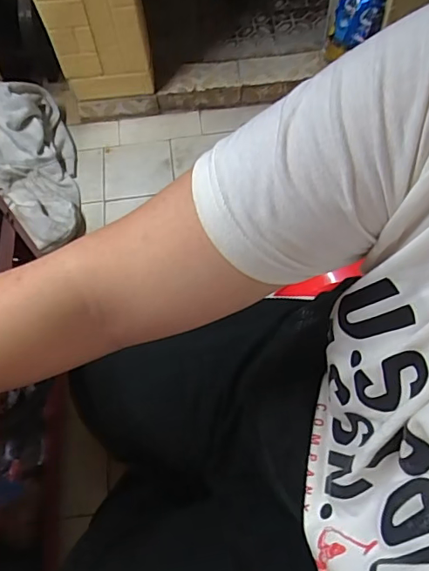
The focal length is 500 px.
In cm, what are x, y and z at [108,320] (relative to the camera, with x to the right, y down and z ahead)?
(-7.3, 2.4, 34.3)

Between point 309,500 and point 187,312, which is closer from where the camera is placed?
point 187,312

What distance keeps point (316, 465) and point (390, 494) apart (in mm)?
103

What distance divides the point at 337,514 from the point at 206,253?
23.4 centimetres

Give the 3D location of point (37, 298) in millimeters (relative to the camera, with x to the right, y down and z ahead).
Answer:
(-118, 8, 332)

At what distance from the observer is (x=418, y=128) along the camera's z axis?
0.235 metres

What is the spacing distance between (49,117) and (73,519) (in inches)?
45.76

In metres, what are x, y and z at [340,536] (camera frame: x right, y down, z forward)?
(0.090, 0.180, 0.361)

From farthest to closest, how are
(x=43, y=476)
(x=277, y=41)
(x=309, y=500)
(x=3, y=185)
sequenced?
(x=277, y=41) > (x=3, y=185) > (x=43, y=476) > (x=309, y=500)

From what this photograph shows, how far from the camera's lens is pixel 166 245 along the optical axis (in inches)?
12.25

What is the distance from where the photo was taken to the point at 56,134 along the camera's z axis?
1.527 meters

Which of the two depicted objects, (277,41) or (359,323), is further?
(277,41)

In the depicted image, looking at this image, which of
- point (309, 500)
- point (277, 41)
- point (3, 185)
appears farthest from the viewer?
point (277, 41)

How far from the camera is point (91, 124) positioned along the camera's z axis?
5.284 feet

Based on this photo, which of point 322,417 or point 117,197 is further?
point 117,197

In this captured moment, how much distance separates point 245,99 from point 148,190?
458 mm

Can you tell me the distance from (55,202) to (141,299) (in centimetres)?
115.2

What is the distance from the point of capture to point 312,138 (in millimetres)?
263

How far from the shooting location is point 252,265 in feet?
0.990

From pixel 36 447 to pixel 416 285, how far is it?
936 mm

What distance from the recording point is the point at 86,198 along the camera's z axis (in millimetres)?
1436

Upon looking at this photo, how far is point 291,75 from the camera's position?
1639mm

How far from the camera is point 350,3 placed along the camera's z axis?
1474 mm
